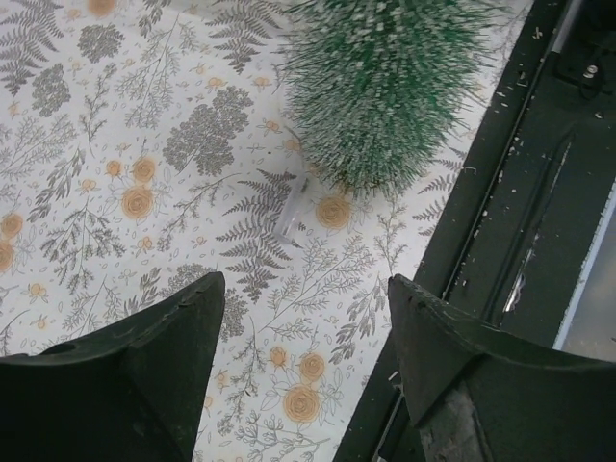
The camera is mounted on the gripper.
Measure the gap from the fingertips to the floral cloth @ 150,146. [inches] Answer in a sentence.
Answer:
The floral cloth is located 15.5in from the end effector's fingertips.
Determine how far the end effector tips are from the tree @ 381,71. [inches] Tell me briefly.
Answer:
Right now, the tree @ 381,71 is 4.9in from the gripper tips.
